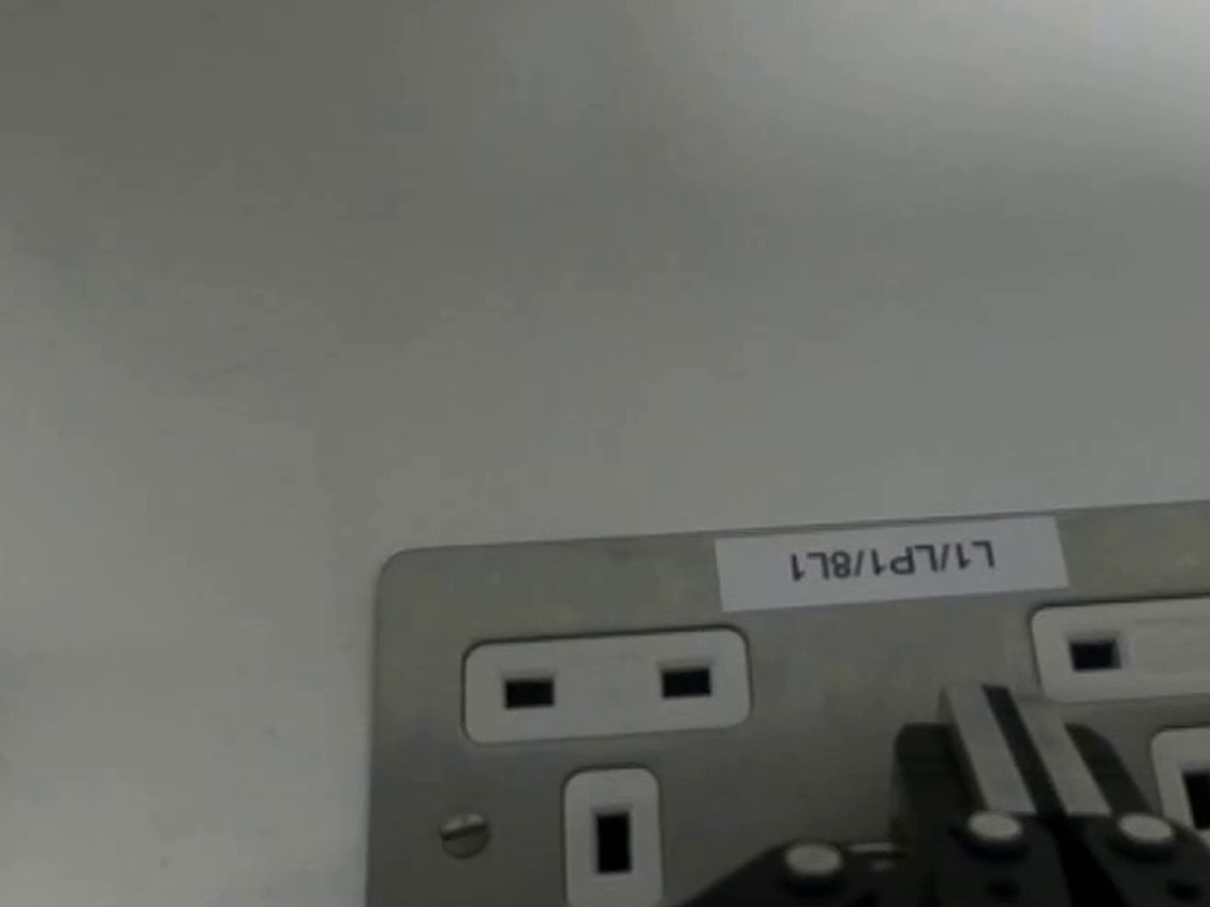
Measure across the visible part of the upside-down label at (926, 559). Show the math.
Actual span ≈ 5.1 cm
Edges: (719, 575), (1063, 550)
Span in the image = sqrt((1063 - 719)^2 + (575 - 550)^2) = 345 px
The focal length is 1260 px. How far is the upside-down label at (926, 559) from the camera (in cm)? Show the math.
Distance from the camera = focal length * actual span / span in the image = 1260 * 5.1 / 345 = 18.6 cm
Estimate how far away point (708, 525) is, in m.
0.19
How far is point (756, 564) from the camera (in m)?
0.19
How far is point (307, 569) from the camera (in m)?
0.19
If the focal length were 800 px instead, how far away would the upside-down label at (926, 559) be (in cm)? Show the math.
Distance from the camera = focal length * actual span / span in the image = 800 * 5.1 / 345 = 11.8 cm
